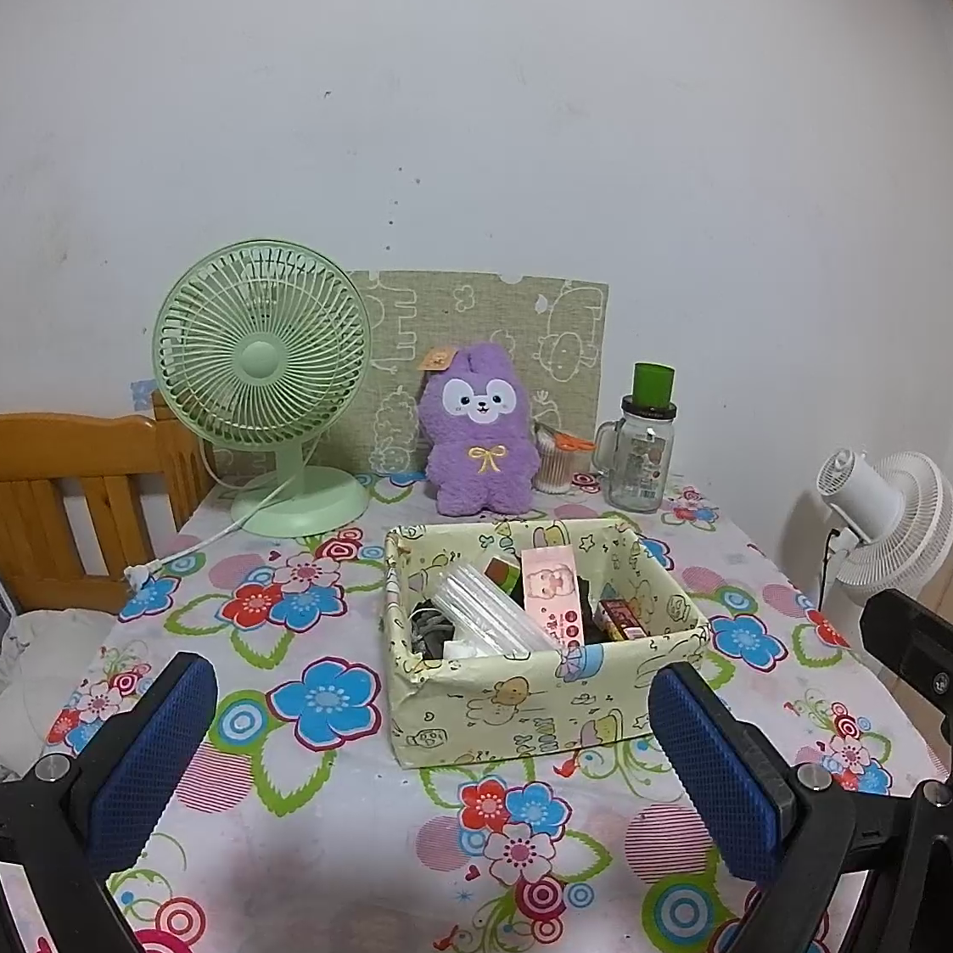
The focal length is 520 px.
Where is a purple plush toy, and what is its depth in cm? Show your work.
Pixel: (479, 442)
Edge pixels: (428, 439), (533, 424)
Apparent span = sqrt((533 - 428)**2 + (439 - 424)**2) = 106 px
True span ~ 13.3 cm
Depth = focal length * true span / apparent span = 520 * 13.3 / 106 = 65.2 cm
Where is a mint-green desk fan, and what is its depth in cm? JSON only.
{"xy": [265, 374], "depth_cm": 45.6}
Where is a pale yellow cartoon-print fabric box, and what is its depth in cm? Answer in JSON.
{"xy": [535, 705], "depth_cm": 28.0}
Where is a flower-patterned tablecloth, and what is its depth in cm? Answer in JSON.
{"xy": [339, 832], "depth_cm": 26.3}
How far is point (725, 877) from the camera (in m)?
0.214
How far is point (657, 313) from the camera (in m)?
0.670
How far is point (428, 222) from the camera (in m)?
0.607
